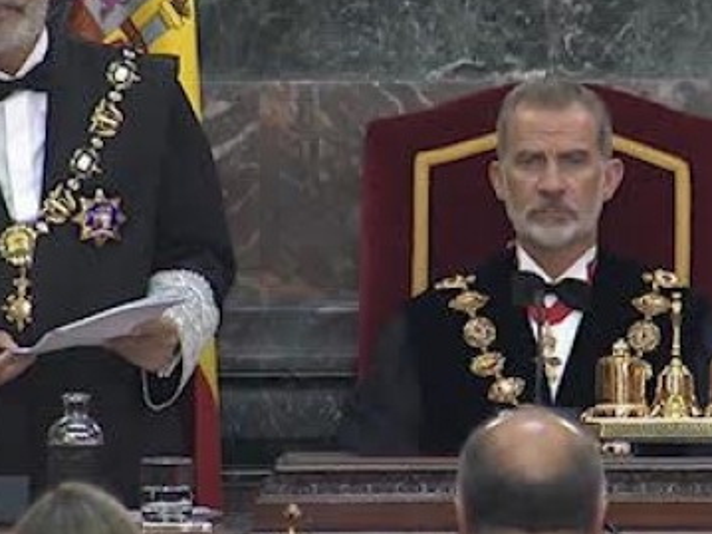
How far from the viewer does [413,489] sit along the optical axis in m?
15.6

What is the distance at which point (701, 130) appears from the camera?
18.5 m

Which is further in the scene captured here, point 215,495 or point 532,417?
point 215,495

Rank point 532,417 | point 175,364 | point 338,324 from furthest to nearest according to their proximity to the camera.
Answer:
1. point 338,324
2. point 175,364
3. point 532,417

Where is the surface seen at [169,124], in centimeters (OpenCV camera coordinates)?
(-36, -28, 1732)

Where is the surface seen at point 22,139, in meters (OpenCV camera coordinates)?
(-0.65, -0.25, 17.26)

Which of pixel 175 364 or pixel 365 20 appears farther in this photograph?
pixel 365 20

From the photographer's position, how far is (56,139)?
1720cm

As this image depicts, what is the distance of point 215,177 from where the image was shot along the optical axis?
17365mm

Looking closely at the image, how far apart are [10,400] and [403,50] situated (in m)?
3.37

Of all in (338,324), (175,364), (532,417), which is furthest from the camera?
(338,324)

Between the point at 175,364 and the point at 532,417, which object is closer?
the point at 532,417

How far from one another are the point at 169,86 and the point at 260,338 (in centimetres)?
247

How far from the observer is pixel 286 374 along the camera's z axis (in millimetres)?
19694

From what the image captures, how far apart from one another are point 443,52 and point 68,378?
3302mm

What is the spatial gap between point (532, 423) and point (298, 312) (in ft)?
23.5

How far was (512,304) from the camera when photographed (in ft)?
58.1

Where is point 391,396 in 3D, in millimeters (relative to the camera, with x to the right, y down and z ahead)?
(71, 256, 17597)

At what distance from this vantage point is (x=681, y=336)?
17587 millimetres

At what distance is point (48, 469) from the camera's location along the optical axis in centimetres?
1615

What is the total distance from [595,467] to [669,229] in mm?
5584

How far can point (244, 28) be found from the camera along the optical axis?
20.1 metres

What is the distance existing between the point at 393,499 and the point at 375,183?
3.01 meters
